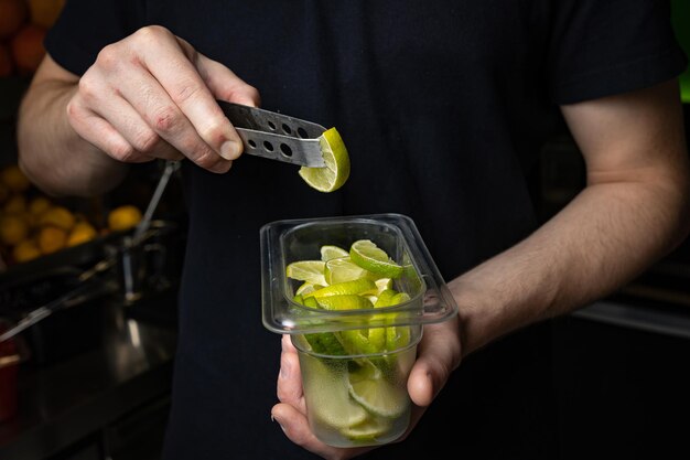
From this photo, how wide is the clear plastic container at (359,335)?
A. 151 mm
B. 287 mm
A
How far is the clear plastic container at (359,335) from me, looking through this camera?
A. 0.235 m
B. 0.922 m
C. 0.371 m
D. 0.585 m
B
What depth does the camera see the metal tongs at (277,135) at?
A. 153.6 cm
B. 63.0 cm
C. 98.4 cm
C
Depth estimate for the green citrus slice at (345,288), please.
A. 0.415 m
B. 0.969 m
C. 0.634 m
B
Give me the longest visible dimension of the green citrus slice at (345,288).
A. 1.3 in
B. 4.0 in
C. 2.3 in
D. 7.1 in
C
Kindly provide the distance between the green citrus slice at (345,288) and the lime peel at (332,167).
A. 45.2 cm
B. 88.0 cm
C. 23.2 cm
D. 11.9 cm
D
